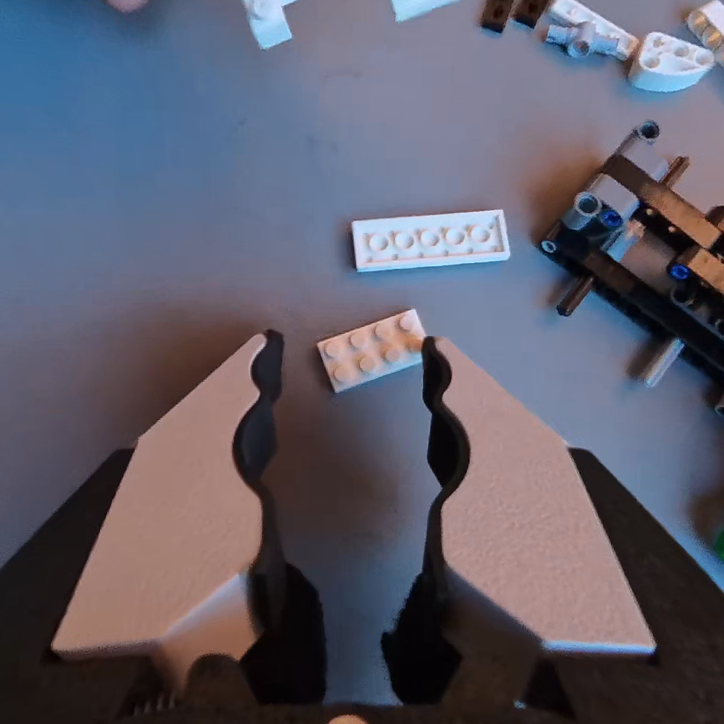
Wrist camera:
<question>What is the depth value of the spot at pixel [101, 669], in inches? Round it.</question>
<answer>About 2 in.</answer>
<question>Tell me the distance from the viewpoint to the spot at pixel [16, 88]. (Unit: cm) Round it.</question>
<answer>About 18 cm.</answer>
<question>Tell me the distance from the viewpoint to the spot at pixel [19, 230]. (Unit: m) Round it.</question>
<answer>About 0.17 m.</answer>
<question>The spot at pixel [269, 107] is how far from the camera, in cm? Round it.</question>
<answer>About 18 cm.</answer>
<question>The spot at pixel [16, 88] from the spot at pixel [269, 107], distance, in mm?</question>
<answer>About 85 mm.</answer>
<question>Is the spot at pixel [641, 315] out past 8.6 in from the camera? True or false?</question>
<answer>False.</answer>
